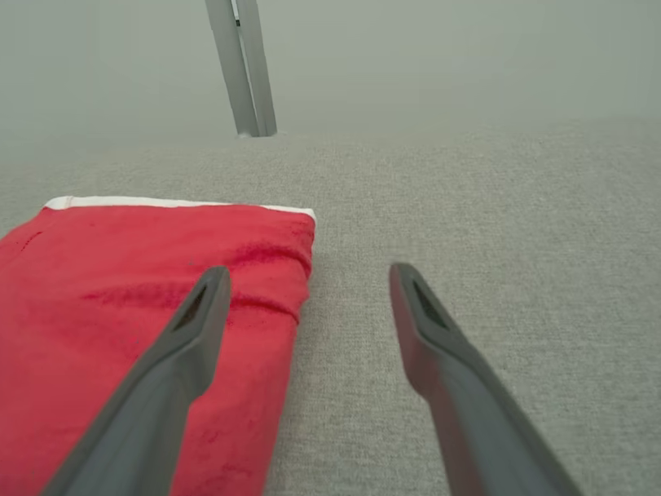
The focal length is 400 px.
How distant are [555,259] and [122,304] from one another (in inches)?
8.81

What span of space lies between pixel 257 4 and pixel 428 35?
255mm

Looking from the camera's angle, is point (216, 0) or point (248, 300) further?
point (216, 0)

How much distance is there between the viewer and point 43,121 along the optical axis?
2.323 feet

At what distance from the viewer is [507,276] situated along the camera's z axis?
22.5 centimetres

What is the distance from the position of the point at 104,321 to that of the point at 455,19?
61.6 cm

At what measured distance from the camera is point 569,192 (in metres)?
0.282

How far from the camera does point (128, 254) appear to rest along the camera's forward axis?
0.183 meters

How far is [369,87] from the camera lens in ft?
2.120

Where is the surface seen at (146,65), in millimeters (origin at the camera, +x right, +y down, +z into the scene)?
(-307, -305, 642)

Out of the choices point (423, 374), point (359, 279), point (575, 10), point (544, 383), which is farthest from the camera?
point (575, 10)

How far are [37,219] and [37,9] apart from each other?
0.604 m

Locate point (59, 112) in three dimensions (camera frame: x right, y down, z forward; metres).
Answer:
(-0.503, -0.251, 0.697)

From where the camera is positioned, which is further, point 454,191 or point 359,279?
point 454,191

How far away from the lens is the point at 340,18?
584 millimetres

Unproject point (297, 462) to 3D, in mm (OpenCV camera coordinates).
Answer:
(-13, 85, 160)

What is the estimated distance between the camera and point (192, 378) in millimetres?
79

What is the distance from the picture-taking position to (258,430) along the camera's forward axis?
0.469 feet

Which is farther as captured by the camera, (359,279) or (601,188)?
(601,188)

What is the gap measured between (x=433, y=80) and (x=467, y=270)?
1.629 feet

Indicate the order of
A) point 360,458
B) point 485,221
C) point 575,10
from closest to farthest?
point 360,458
point 485,221
point 575,10

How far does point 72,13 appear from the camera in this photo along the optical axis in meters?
0.589

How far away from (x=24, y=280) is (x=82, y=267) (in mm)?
25
